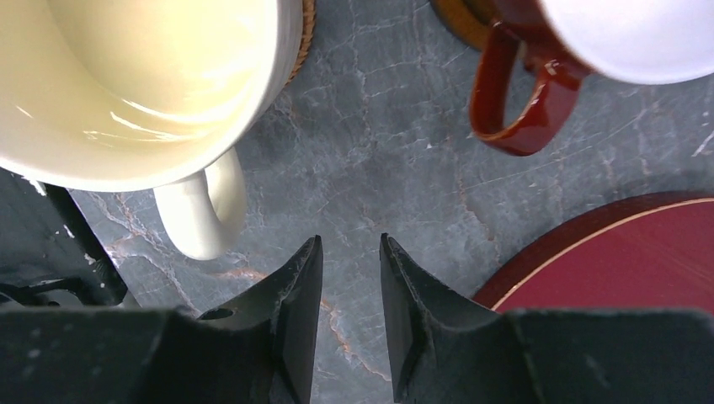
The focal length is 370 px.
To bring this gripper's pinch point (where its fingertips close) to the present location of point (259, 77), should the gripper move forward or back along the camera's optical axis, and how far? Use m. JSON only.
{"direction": "back", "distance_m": 0.058}

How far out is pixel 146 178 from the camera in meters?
0.101

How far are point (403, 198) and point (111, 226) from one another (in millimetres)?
166

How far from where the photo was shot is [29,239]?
19.6 centimetres

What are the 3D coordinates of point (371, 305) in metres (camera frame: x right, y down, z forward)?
(0.012, 0.072, 0.254)

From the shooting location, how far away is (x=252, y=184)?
201 millimetres

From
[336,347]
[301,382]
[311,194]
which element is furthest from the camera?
[336,347]

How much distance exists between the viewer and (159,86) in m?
0.137

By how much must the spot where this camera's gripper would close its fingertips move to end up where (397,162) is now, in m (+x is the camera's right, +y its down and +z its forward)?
(0.026, -0.040, 0.057)

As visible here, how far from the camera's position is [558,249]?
22.6 centimetres

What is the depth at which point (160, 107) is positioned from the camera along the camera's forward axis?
0.136 m

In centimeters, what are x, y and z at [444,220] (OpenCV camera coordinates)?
(5.6, 1.1, 22.9)

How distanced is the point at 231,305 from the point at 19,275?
0.204 m

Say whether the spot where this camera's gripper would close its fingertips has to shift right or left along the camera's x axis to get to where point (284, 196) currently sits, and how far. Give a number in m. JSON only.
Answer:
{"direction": "left", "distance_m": 0.039}

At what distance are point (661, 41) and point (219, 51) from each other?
14.5cm

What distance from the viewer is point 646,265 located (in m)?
0.273

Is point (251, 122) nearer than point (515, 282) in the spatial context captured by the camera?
Yes

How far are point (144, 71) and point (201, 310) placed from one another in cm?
15.6

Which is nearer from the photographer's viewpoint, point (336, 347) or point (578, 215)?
point (578, 215)

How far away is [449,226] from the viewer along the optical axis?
0.233 m

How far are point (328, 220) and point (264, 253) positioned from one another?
4.5 cm

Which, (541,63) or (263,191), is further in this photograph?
(263,191)

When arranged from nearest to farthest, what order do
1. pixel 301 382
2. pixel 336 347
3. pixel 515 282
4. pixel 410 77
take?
pixel 301 382
pixel 410 77
pixel 515 282
pixel 336 347

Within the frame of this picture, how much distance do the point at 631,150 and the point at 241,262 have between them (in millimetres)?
252

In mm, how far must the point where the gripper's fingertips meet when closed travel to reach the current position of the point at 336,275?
94

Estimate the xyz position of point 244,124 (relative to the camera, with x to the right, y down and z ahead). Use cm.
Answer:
(-2.9, -2.1, 9.7)

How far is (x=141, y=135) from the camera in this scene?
12.6cm
